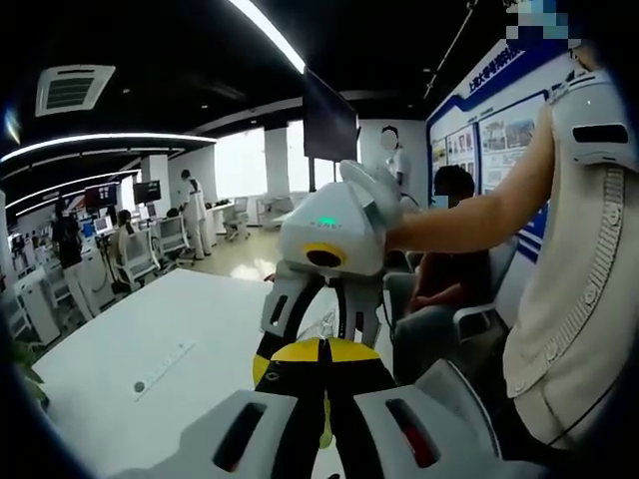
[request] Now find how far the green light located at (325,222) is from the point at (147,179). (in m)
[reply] ~7.0 m.
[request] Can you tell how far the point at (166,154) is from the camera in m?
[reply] ~4.9 m.
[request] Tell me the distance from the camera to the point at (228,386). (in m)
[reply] ~0.4 m.
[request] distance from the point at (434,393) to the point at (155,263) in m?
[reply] ~2.9 m.
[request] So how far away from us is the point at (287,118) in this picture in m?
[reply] ~4.5 m.
